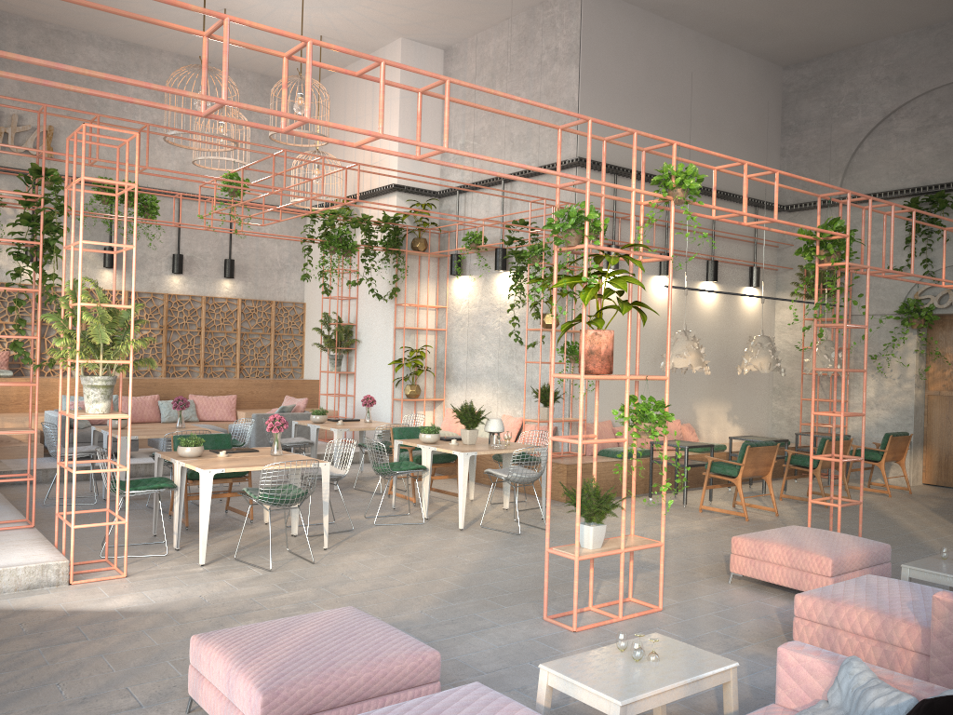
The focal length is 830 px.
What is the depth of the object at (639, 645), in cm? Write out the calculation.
Edges: (617, 639), (659, 641)
Actual span ≈ 20.5 cm
Apparent span = √((659 − 617)² + (641 − 639)²) = 42 px
Depth = focal length × actual span / apparent span = 830 × 20.5 / 42 = 405.1 cm
